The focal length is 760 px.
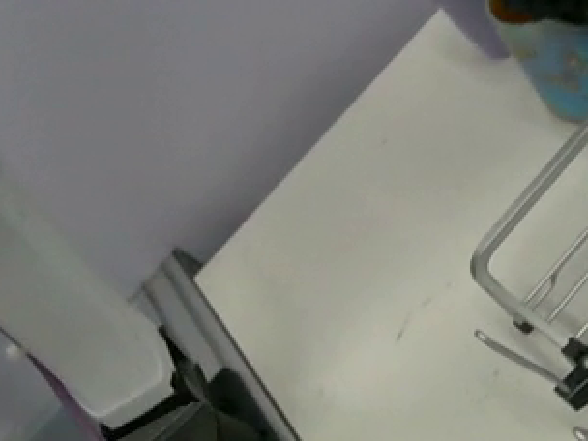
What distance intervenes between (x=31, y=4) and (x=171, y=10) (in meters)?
0.113

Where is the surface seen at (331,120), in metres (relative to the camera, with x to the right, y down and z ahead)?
(0.043, -0.107, 0.848)

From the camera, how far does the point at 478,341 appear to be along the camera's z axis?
0.545m

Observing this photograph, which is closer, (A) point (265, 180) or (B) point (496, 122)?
(B) point (496, 122)

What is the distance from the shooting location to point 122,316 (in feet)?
1.568

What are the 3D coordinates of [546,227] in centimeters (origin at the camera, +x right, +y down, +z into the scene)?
(19.1, 0.4, 55.9)

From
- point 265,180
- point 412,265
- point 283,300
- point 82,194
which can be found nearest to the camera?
point 412,265

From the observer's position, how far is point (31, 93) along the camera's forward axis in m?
0.717

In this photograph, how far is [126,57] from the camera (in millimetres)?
734

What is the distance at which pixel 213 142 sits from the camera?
805 millimetres

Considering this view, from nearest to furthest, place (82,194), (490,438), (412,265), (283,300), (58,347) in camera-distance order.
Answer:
(58,347) < (490,438) < (412,265) < (283,300) < (82,194)

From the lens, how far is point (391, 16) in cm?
82.2

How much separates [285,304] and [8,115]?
11.19 inches

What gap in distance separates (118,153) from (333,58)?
0.234m

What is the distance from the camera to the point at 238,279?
77.0cm

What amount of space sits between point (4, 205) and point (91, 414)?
0.494ft

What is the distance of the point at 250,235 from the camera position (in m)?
0.797

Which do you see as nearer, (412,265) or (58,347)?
(58,347)

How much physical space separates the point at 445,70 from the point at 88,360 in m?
0.437

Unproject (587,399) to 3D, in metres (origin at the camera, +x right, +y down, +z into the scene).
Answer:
(0.164, 0.100, 0.403)

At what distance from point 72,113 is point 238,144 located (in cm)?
16.1

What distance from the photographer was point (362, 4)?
31.64 inches

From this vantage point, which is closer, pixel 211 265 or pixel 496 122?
pixel 496 122
